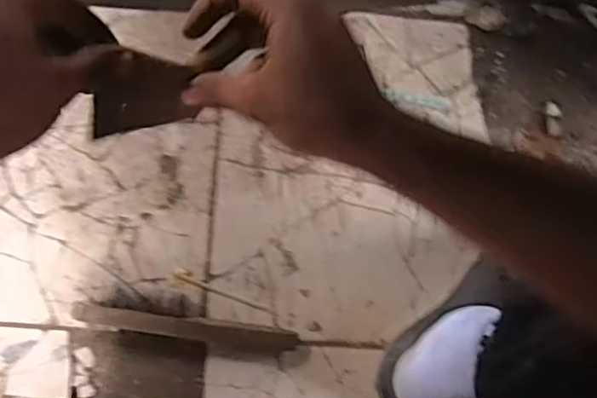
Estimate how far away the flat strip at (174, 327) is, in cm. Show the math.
Opposite edges: (73, 315), (300, 347)
Physical size ≈ 25.3 cm
Size in the image = √((300 - 73)² + (347 - 315)²) = 229 px
Focal length ≈ 600 px
Distance = focal length · physical size / size in the image = 600 · 25.3 / 229 = 66.3 cm
